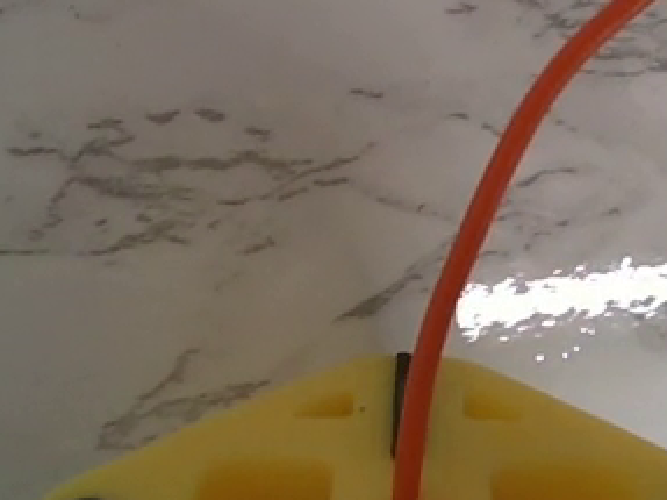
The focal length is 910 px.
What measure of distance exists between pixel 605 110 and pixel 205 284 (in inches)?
1.76

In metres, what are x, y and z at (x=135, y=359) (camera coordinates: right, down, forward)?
(-0.019, 0.011, 0.094)

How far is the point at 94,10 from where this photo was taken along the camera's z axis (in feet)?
0.262

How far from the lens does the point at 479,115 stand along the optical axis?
0.090 m

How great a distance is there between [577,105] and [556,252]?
16mm

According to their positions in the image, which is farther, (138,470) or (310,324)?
(310,324)

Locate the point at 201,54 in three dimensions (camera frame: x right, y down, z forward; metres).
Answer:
(-0.012, -0.018, 0.083)

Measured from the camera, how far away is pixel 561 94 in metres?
0.091

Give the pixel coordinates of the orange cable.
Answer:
(591, 38)

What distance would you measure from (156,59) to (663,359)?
0.067 metres

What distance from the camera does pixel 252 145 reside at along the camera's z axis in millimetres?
87

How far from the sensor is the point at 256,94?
8.5 centimetres

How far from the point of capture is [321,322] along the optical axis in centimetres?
9.6

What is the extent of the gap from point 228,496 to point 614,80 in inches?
2.16

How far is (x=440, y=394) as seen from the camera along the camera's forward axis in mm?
83

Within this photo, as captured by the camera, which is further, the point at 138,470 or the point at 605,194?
the point at 605,194

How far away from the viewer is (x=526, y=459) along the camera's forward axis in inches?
2.87
